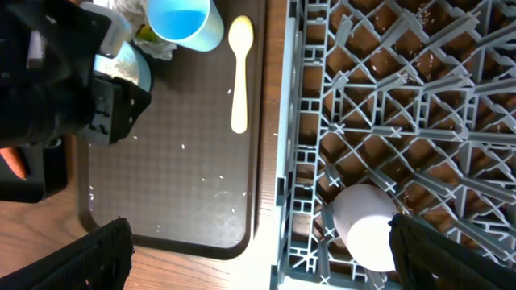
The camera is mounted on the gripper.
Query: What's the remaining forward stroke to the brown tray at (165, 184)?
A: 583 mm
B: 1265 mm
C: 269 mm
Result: C: 269 mm
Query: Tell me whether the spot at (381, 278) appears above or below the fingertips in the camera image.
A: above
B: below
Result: B: below
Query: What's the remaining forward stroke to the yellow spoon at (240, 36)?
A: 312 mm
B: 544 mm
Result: A: 312 mm
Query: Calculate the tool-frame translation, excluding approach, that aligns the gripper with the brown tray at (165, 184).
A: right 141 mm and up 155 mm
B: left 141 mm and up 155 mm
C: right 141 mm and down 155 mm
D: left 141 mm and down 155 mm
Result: D: left 141 mm and down 155 mm
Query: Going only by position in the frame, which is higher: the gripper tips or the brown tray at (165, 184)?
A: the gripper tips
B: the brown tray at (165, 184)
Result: B: the brown tray at (165, 184)
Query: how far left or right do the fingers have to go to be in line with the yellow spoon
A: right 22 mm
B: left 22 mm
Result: B: left 22 mm
